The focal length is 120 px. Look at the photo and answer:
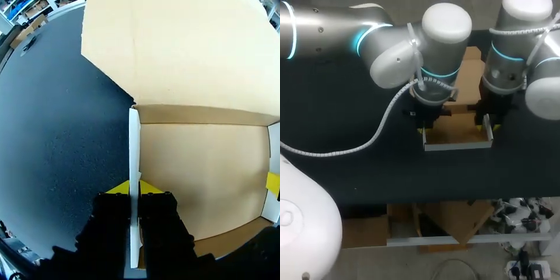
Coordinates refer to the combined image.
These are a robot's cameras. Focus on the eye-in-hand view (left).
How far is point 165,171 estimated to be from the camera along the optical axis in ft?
0.353

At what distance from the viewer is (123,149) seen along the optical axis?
0.113 metres

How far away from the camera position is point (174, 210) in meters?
0.063

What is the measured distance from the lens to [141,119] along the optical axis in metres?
0.109

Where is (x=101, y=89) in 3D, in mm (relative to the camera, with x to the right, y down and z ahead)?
(-42, -55, 122)

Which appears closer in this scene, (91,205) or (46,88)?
(91,205)

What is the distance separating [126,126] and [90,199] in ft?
0.276

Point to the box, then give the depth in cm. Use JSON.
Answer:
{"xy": [198, 52], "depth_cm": 5.6}

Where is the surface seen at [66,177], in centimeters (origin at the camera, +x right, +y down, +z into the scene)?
(-8.0, 4.1, 11.4)

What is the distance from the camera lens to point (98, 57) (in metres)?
0.064

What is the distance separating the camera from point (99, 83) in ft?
0.405

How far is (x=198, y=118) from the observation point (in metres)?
0.103

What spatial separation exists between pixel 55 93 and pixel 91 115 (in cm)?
7.1

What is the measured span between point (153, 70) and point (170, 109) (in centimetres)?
3.7

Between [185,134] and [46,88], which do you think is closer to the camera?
[185,134]

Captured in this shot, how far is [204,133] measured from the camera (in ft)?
0.354

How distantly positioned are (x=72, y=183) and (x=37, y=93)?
0.485 ft
